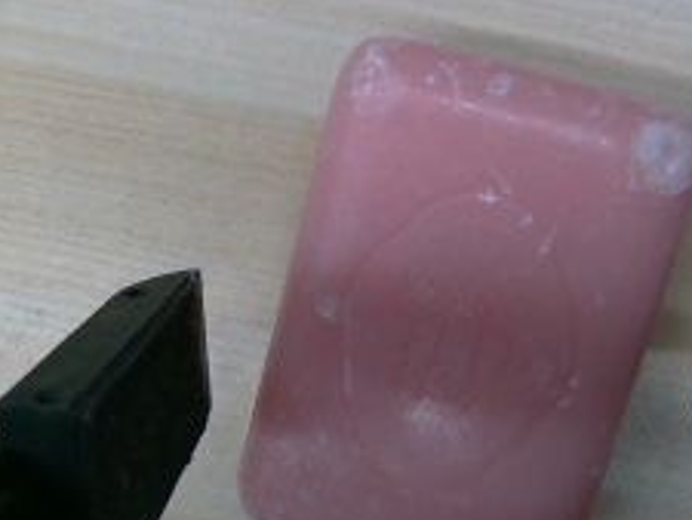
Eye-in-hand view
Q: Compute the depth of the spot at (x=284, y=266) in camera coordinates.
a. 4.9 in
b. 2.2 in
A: a
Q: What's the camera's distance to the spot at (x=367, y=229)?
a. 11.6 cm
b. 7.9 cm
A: b
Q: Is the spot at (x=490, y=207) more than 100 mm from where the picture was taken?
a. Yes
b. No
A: b
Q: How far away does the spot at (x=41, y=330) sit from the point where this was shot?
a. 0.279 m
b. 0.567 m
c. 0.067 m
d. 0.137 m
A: d
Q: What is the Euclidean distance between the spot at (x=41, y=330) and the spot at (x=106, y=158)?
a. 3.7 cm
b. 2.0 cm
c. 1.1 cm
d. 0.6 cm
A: a
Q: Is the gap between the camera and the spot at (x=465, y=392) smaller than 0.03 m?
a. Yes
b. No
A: b
